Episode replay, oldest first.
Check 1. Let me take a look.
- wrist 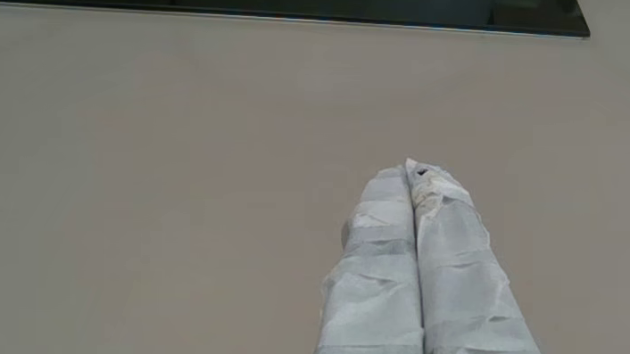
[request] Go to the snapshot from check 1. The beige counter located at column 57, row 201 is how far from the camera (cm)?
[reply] 30.1
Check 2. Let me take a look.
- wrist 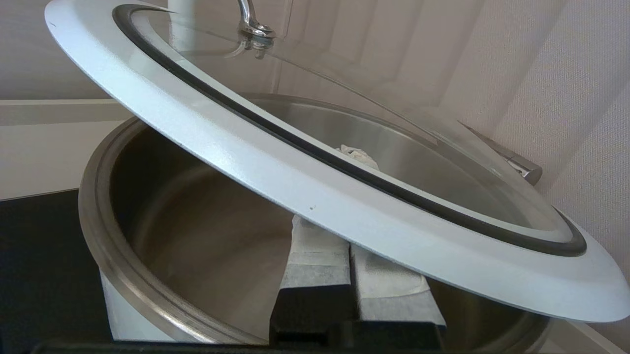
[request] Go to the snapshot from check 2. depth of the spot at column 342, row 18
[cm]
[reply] 51.3
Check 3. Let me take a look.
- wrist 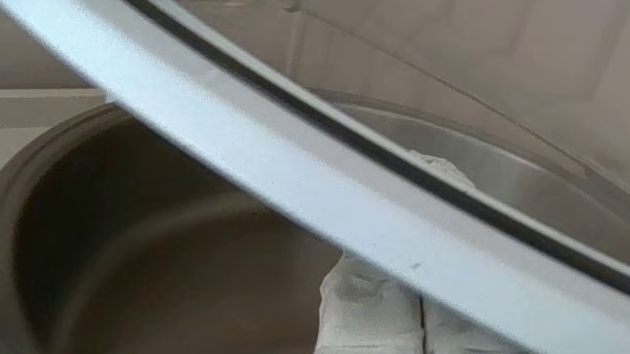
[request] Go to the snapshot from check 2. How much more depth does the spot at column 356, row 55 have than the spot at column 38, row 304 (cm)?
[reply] 28.7
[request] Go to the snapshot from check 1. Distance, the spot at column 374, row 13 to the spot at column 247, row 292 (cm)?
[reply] 22.9
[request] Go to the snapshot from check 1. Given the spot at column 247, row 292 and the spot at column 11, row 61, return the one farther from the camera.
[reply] spot at column 11, row 61
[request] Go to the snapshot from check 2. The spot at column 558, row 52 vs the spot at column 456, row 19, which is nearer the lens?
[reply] spot at column 558, row 52
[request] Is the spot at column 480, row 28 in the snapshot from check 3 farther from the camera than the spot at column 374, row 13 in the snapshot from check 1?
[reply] yes
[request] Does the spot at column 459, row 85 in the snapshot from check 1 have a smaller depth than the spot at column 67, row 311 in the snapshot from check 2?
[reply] no
